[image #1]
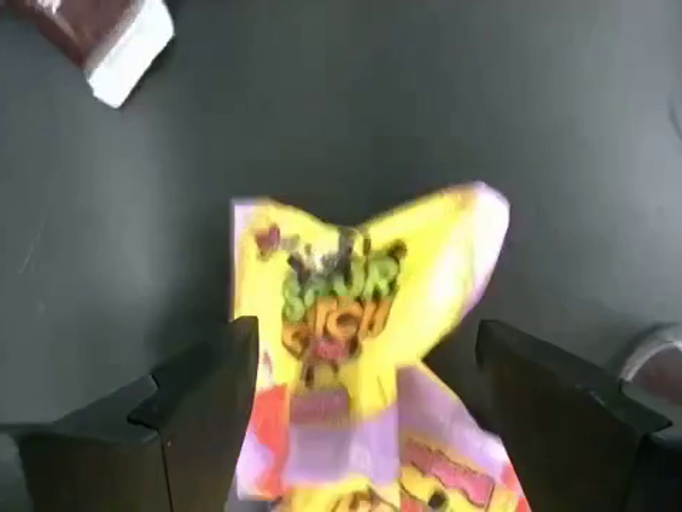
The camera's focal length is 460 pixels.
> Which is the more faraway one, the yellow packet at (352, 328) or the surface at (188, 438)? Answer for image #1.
That would be the yellow packet at (352, 328).
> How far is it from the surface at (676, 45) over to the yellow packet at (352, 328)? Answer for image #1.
14.2 cm or so.
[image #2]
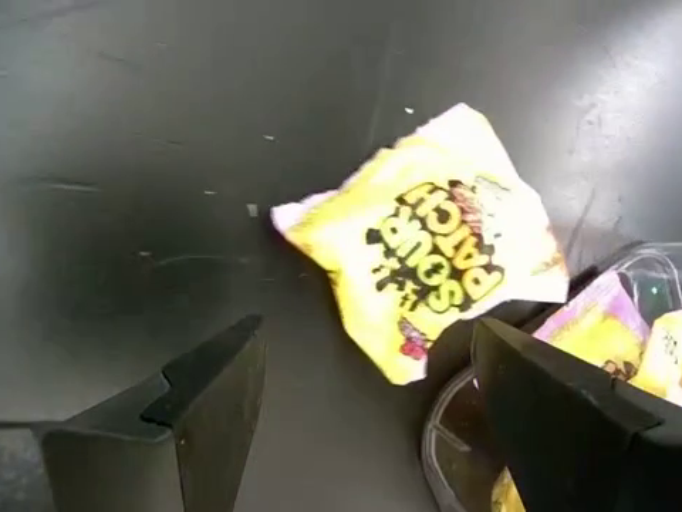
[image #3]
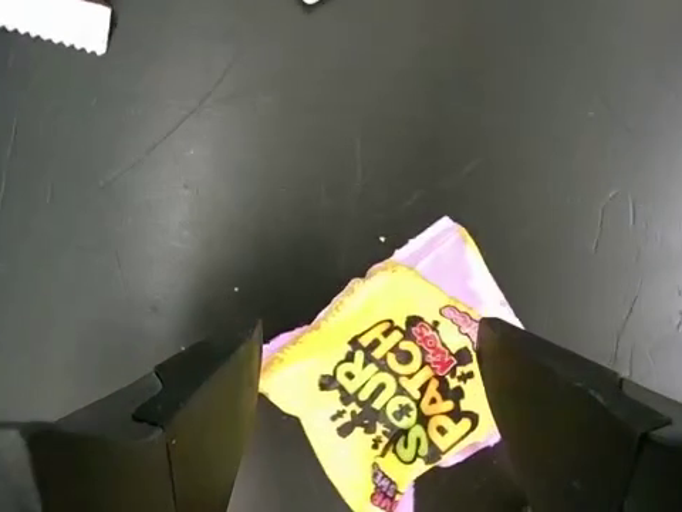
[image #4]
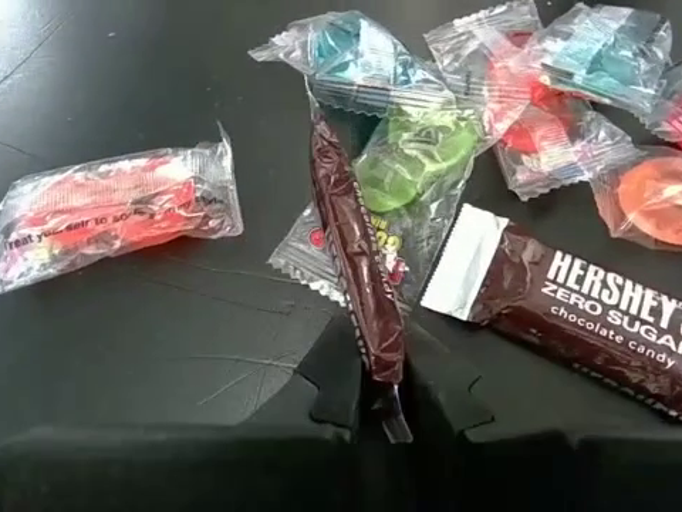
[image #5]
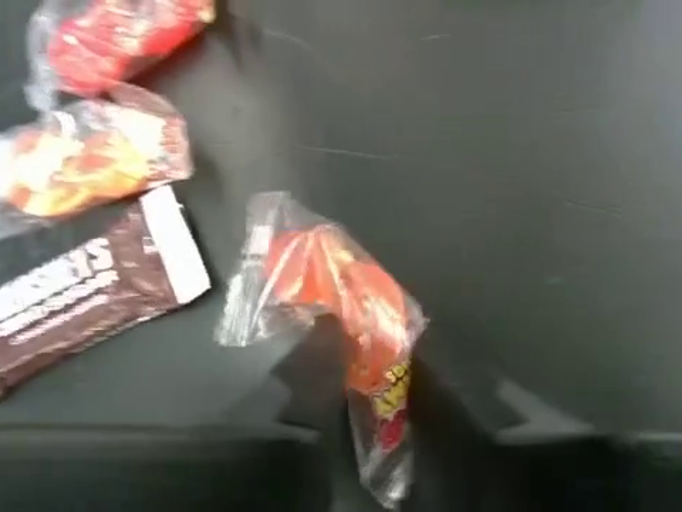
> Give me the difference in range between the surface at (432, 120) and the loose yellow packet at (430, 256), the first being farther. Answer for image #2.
My estimate is 2.4 cm.
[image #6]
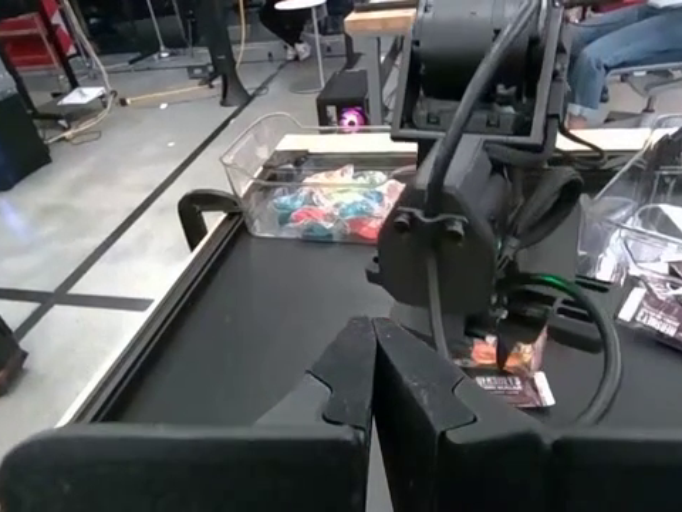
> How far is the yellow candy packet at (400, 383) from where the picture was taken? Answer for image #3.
Estimated at 11.5 cm.
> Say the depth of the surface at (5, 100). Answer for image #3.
The surface at (5, 100) sits about 12.5 cm away.
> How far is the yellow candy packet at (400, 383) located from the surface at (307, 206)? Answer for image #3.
I get 5.7 cm.
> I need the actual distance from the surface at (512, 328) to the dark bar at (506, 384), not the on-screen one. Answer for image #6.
approx 7.2 cm
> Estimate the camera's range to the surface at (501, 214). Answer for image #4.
I'd estimate 11.8 cm.
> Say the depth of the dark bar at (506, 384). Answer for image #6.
I'd estimate 36.3 cm.
